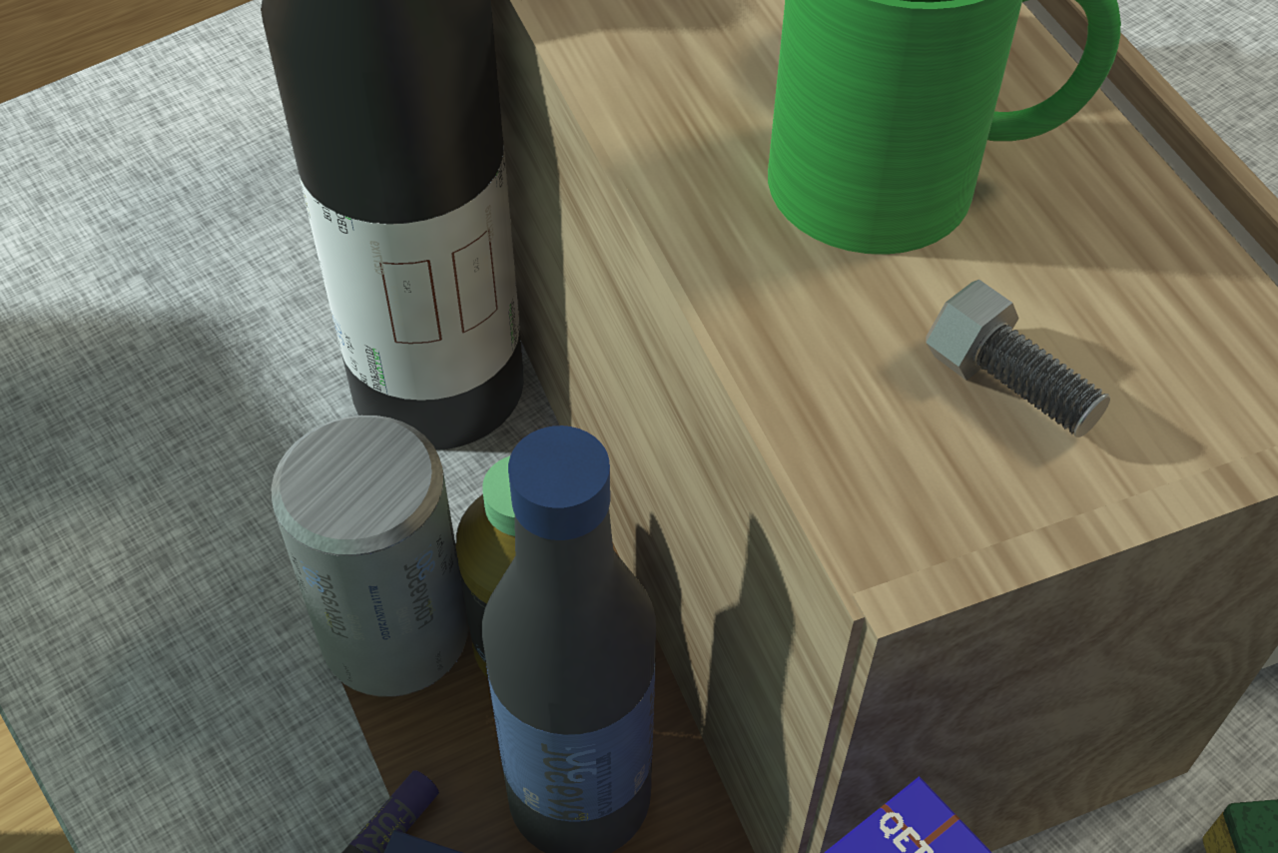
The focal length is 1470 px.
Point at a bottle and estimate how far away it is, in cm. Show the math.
Position in the image: (570, 654)
Opposite edges: (483, 639), (655, 639)
Size in the image = 655 - 483 = 172 px
Physical size ≈ 5.8 cm
Depth = focal length * physical size / size in the image = 1470 * 5.8 / 172 = 49.6 cm
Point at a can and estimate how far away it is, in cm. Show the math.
Position in the image: (373, 552)
Opposite edges: (297, 581), (453, 530)
Size in the image = sqrt((453 - 297)^2 + (581 - 530)^2) = 164 px
Physical size ≈ 6.4 cm
Depth = focal length * physical size / size in the image = 1470 * 6.4 / 164 = 57.4 cm
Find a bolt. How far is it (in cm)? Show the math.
Position in the image: (1010, 358)
Opposite edges: (943, 307), (1097, 420)
Size in the image = sqrt((1097 - 943)^2 + (420 - 307)^2) = 191 px
Physical size ≈ 5.6 cm
Depth = focal length * physical size / size in the image = 1470 * 5.6 / 191 = 43.1 cm
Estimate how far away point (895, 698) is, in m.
0.434
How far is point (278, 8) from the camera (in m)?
0.546
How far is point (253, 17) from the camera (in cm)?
93.2
